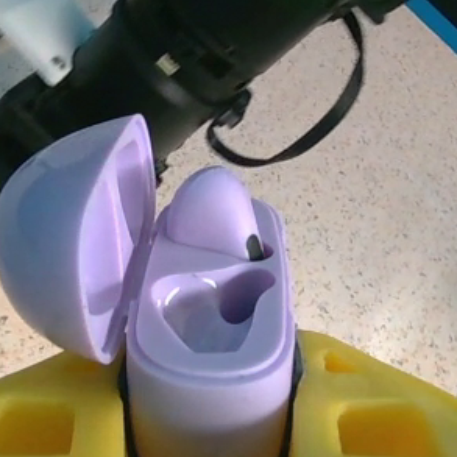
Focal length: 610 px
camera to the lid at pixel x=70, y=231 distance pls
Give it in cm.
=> Its depth is about 6.6 cm.
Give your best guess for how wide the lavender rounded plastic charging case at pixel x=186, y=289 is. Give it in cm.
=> Maybe 4.5 cm.
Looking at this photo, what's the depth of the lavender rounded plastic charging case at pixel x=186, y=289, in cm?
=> Close to 7.8 cm.
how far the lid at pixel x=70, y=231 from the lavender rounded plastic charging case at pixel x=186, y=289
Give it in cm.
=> Close to 1.9 cm.
